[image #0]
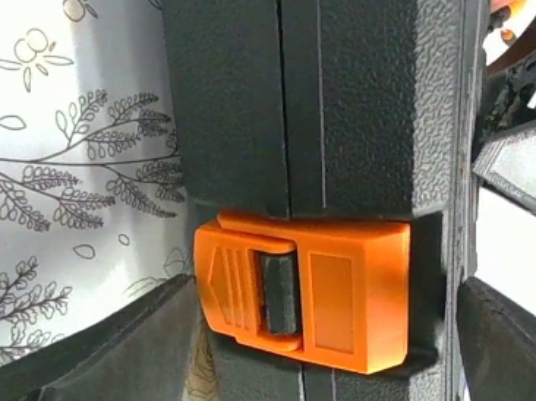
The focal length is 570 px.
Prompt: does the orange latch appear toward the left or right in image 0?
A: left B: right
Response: B

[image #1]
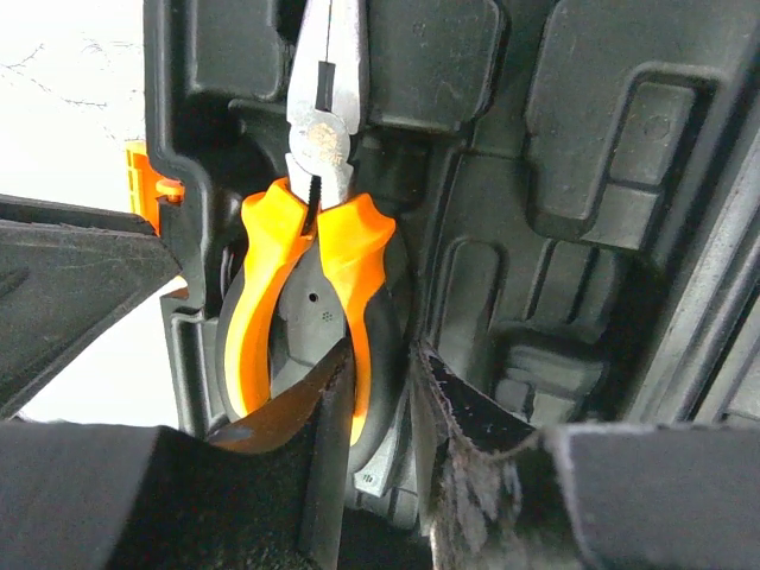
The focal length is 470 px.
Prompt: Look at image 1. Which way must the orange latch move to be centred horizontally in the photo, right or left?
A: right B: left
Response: A

